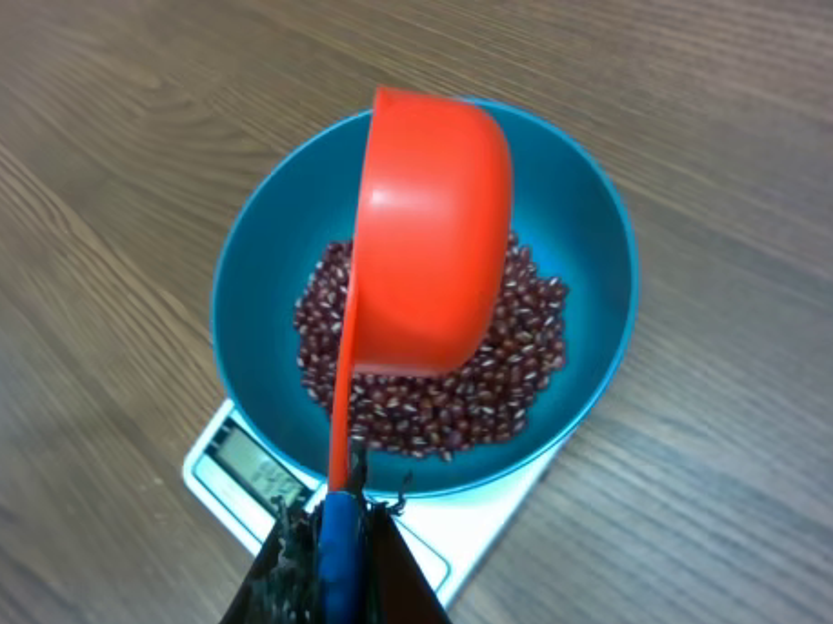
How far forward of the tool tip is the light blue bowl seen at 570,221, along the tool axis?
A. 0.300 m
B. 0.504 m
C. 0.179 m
C
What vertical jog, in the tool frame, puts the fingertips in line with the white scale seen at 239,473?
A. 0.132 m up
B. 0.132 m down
B
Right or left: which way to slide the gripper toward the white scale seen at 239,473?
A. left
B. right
A
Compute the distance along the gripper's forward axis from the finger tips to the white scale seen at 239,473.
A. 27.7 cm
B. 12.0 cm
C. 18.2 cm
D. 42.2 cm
C
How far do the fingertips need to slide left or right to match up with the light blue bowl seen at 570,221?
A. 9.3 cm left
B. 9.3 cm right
B
